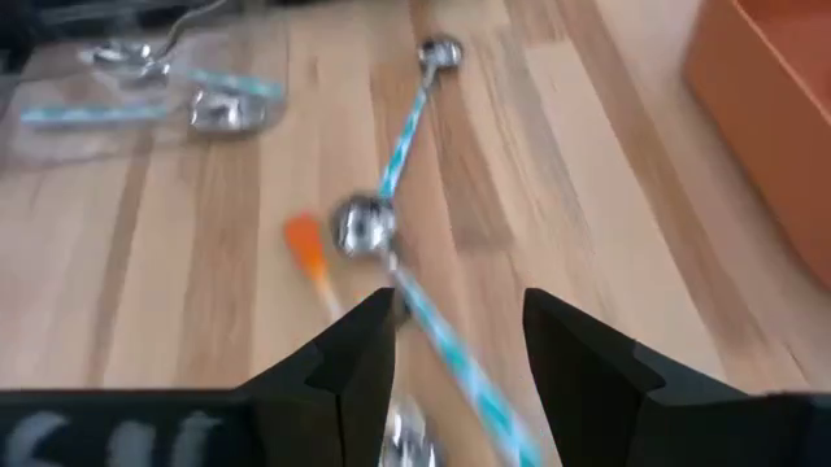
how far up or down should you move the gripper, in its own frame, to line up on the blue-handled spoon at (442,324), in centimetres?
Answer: down 8 centimeters
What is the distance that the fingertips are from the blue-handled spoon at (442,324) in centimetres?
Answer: 14 centimeters
